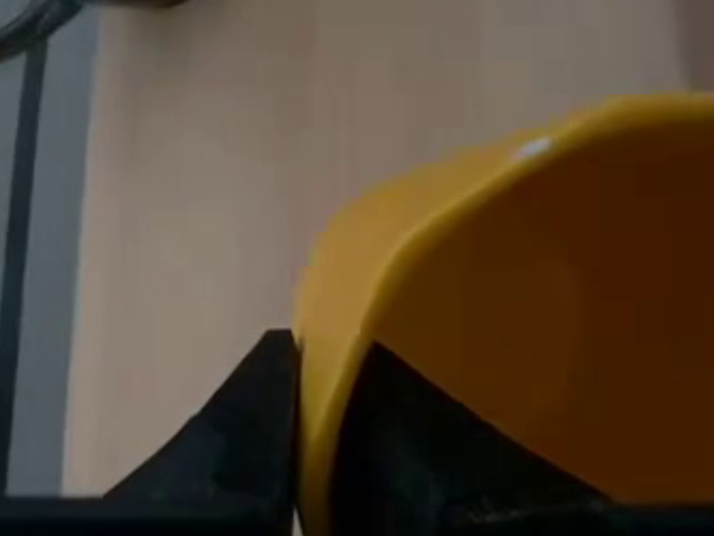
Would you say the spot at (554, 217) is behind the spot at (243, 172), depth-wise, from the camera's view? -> no
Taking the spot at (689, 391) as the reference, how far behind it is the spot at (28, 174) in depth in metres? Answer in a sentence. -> Relative to the spot at (689, 391), the spot at (28, 174) is further back by 1.25 meters.
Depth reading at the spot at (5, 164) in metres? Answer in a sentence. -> The spot at (5, 164) sits 1.41 meters from the camera.
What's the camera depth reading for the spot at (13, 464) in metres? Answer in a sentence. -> The spot at (13, 464) lies at roughly 1.25 meters from the camera.
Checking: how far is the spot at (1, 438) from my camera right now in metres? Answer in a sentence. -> The camera is separated from the spot at (1, 438) by 1.27 meters.
